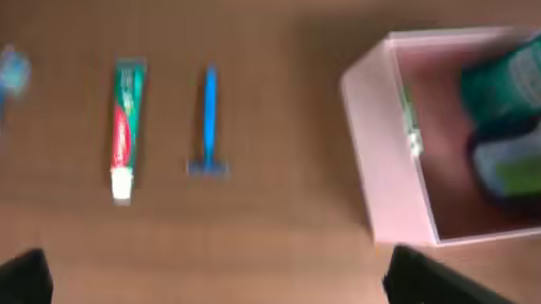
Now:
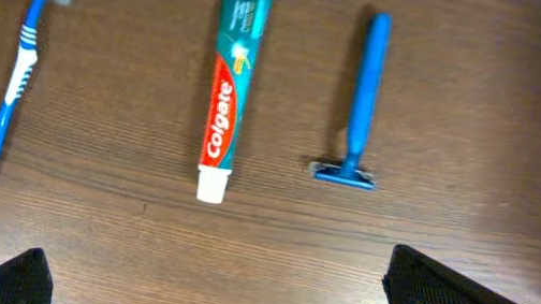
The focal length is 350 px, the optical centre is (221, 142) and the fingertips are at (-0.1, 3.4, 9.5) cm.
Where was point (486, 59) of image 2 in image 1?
[279, 85]
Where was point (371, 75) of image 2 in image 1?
[209, 101]
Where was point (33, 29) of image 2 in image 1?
out of view
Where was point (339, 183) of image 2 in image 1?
[206, 174]
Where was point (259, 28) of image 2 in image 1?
[139, 86]
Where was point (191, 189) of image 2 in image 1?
[109, 192]
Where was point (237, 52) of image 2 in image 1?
[127, 103]
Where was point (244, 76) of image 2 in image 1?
[132, 114]
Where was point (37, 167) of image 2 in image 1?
out of view
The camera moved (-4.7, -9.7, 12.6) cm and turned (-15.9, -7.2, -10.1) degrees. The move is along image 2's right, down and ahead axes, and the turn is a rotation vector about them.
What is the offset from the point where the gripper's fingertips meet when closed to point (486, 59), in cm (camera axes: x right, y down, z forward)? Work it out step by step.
Same point in image 1: (279, 85)
Lens distortion: small
Without the rotation = (279, 85) rotated by (15.9, 7.2, 10.1) degrees = (352, -9)
Disparity in x = 352 - 486 = -134 px
Pixels from centre = 352 - 221 = 131 px
Depth = (focal length × move right - pixels from centre × move ahead) / disparity = (350 × (-4.7) - 131 × 12.6) / (-134) = (-1645 - 1650.6) / (-134) = -3295.6 / (-134) = 24.6 cm
Right of the camera ≈ 18.9 cm
Down from the camera ≈ -5.9 cm
From the fingertips = (right, down, depth) - fingertips = (18.9, -5.9, 24.6) - (-0.1, 3.4, 9.5) = (19.0, -9.3, 15.1) cm
Would the fingertips close on that exact spot? no
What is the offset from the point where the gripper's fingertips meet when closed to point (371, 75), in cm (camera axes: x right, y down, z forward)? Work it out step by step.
Same point in image 1: (209, 101)
Lens distortion: small
Without the rotation = (209, 101) rotated by (15.9, 7.2, 10.1) degrees = (271, -1)
Disparity in x = 271 - 371 = -100 px
Pixels from centre = 271 - 221 = 50 px
Depth = (focal length × move right - pixels from centre × move ahead) / disparity = (350 × (-4.7) - 50 × 12.6) / (-100) = (-1645 - 630) / (-100) = -2275 / (-100) = 22.8 cm
Right of the camera = (x - centre x) × depth / focal length = (371 - 221) × 22.8 / 350 = 9.8 cm
Down from the camera = (y - centre y) × depth / focal length = (75 - 142) × 22.8 / 350 = -4.4 cm
From the fingertips = (right, down, depth) - fingertips = (9.8, -4.4, 22.8) - (-0.1, 3.4, 9.5) = (9.9, -7.8, 13.3) cm
Would the fingertips close on that exact spot? no
